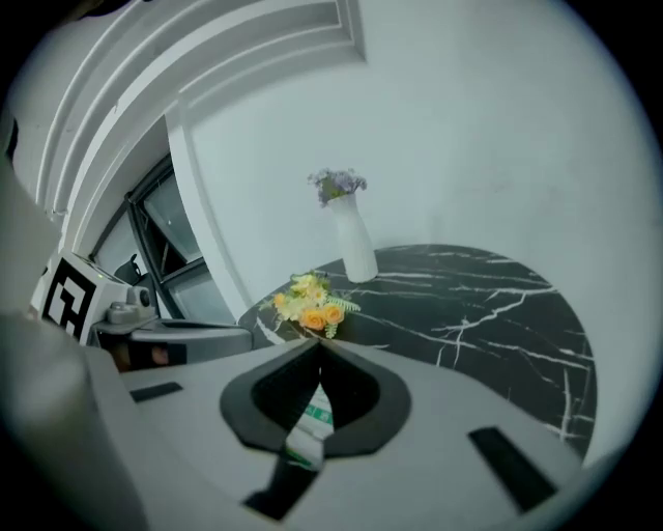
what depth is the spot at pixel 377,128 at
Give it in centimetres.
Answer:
52.9 centimetres.
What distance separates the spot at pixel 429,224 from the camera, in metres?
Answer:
0.603 metres.
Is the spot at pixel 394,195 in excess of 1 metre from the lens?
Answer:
No.
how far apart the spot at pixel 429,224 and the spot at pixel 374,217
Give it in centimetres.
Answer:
24.8 centimetres.
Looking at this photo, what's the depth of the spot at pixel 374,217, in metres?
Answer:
0.657 metres.
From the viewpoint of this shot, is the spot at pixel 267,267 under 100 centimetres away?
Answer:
Yes.
